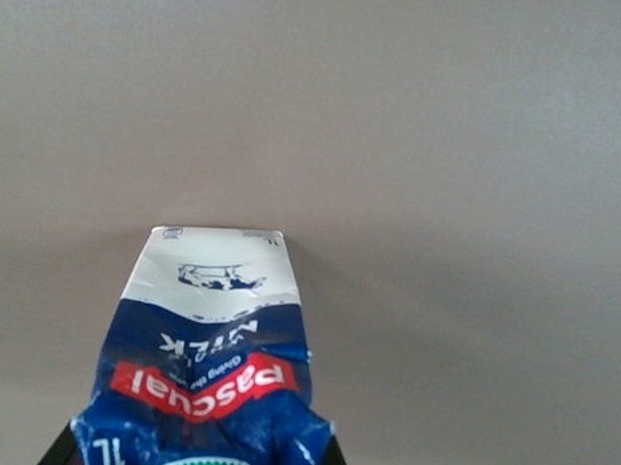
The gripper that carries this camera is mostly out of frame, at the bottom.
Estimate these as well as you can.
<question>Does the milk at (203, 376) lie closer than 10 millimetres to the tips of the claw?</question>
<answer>nope</answer>
